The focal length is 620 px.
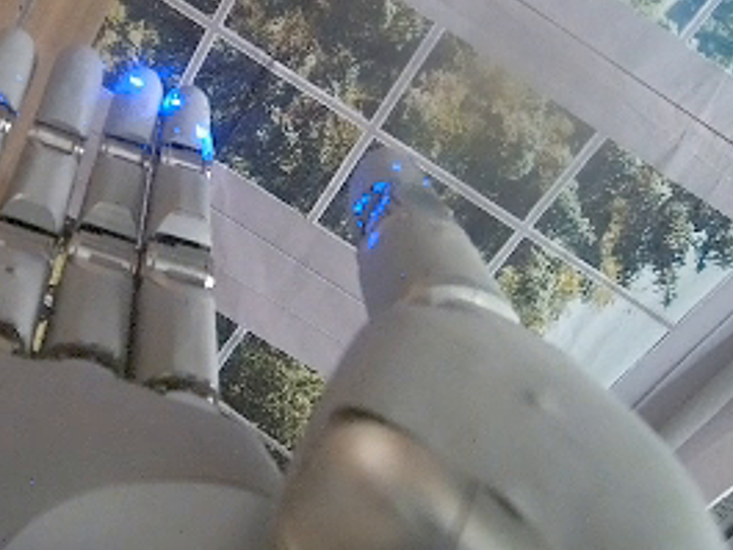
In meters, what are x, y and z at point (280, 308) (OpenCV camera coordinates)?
(-0.106, 0.037, 0.745)

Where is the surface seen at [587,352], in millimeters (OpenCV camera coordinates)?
(230, 76, 816)

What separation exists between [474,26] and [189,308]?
598 mm

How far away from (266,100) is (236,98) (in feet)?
0.107

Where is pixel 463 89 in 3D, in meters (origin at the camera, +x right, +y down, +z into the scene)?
(0.089, -0.176, 0.674)

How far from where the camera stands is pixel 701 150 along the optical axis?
0.731 metres

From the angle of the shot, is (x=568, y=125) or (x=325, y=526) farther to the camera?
(x=568, y=125)

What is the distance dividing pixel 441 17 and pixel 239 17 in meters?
0.199

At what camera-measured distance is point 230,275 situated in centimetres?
72.0

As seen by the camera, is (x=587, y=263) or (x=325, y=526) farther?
(x=587, y=263)

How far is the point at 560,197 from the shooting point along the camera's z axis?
734 mm

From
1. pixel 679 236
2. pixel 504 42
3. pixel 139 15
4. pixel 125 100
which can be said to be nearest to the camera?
pixel 125 100

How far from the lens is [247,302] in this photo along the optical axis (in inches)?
29.04

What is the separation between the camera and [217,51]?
0.619 m

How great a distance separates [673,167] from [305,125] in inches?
14.39

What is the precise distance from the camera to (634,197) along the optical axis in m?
0.743

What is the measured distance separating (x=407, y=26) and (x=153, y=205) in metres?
0.558

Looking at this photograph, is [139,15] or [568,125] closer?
[139,15]

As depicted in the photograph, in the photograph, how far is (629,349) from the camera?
818mm

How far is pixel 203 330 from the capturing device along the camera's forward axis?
0.116 meters

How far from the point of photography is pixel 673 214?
2.477 ft

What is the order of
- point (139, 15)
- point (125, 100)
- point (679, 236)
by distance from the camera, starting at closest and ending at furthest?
1. point (125, 100)
2. point (139, 15)
3. point (679, 236)

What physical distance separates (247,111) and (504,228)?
0.988 feet
